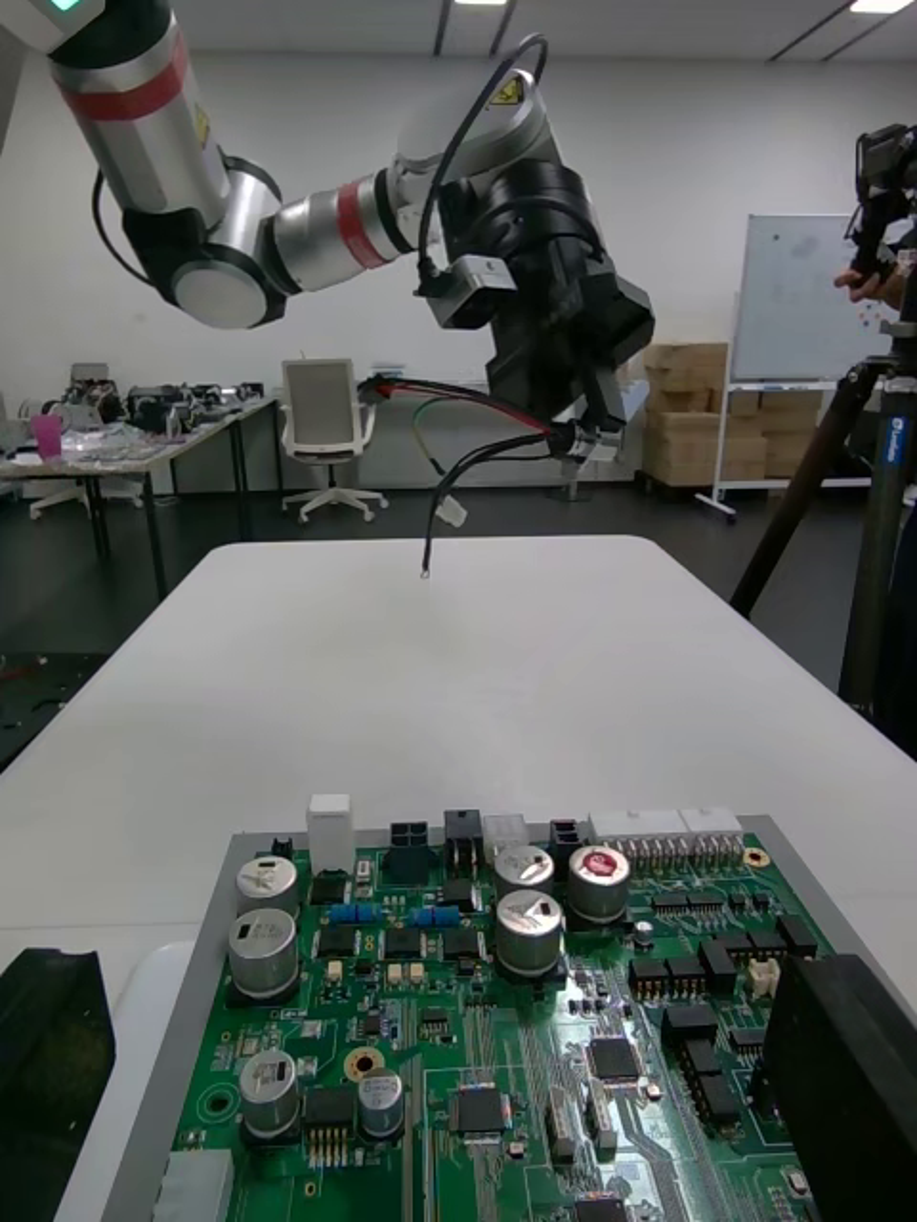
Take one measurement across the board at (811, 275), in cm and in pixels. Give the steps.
Real span ≈ 85.1 cm
Edge pixels: (811, 216), (811, 380)
Span in pixels = 380 − 216 = 164 px
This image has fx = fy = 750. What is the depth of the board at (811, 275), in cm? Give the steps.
Depth = focal length × real span / span in pixels = 750 × 85.1 / 164 = 389.2 cm
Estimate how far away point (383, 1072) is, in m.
0.17
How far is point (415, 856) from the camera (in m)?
0.24
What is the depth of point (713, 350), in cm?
483.0
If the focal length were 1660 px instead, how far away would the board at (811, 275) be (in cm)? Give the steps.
Depth = focal length × real span / span in pixels = 1660 × 85.1 / 164 = 861.4 cm
